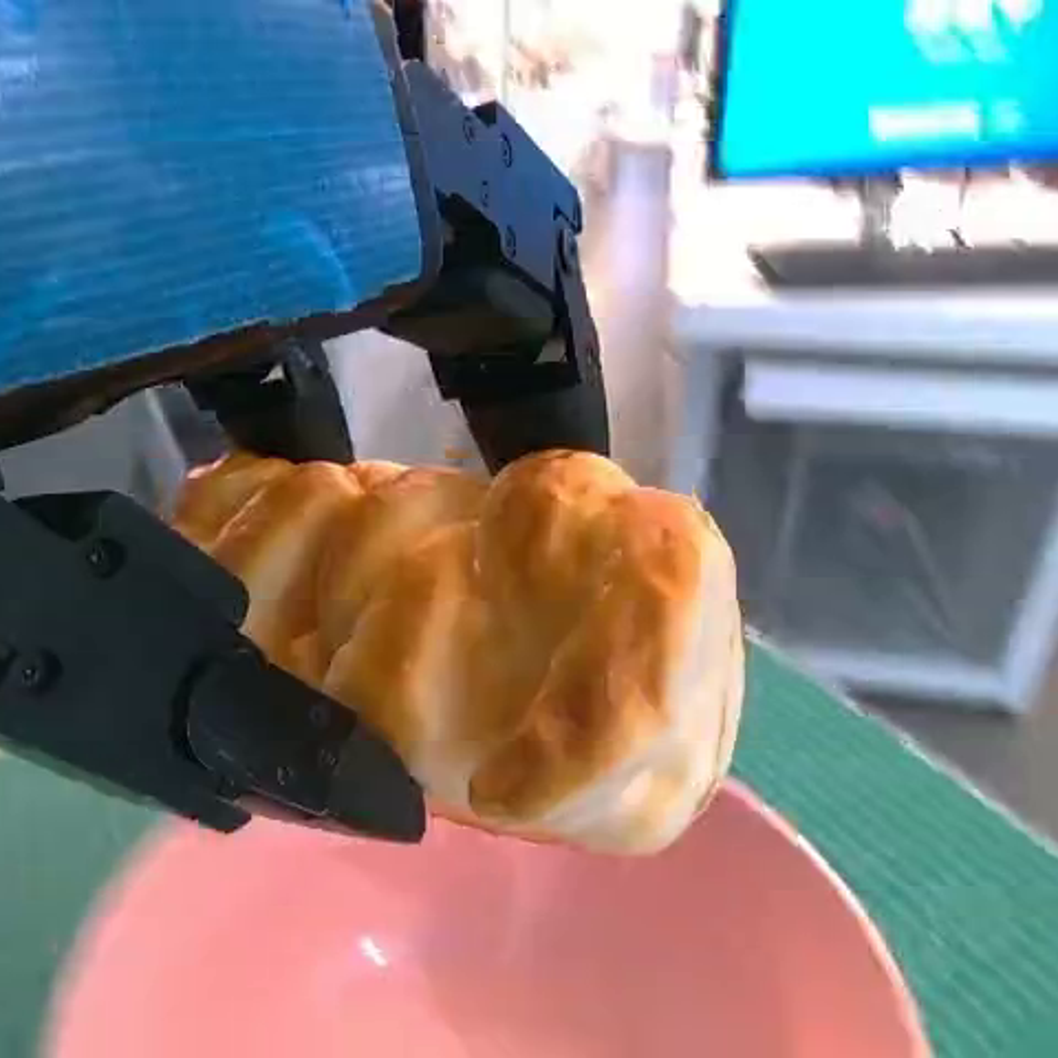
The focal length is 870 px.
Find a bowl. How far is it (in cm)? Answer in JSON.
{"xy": [272, 937], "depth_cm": 24.4}
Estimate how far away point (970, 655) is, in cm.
124.0
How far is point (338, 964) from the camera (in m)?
0.257
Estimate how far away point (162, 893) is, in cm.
21.7
